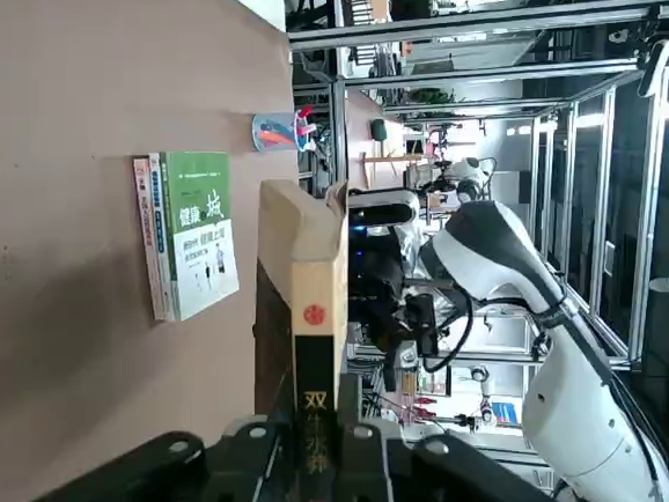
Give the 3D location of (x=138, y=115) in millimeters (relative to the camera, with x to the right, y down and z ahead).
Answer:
(-265, -184, 611)

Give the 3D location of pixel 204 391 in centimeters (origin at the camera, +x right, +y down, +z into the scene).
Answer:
(-22.5, 24.4, 78.1)

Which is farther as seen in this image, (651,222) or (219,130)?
(651,222)

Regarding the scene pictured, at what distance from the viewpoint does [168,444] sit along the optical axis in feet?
0.338

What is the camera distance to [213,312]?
810mm

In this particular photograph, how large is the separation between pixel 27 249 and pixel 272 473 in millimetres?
463

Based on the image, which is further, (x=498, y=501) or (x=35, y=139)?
(x=35, y=139)

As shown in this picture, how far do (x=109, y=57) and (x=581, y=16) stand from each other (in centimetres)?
96.7

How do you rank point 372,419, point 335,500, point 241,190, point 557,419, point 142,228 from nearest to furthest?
point 335,500, point 372,419, point 557,419, point 142,228, point 241,190

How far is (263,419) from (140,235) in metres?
0.562

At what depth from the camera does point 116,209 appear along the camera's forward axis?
572 mm

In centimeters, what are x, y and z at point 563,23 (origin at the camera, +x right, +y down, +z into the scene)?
(51.8, -51.5, 99.4)

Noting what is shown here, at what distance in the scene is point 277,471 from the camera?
0.338ft

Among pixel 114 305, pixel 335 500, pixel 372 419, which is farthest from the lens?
pixel 114 305

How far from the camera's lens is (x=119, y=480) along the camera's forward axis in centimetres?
9.2

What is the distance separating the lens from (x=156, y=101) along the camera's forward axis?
0.649 metres

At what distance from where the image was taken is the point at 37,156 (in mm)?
463

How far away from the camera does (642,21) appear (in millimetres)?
962

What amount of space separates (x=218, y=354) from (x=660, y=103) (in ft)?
5.605

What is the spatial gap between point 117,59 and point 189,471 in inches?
23.78

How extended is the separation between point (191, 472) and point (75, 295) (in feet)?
1.594

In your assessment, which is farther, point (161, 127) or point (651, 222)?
point (651, 222)

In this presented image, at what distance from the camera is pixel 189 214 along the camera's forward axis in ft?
2.160
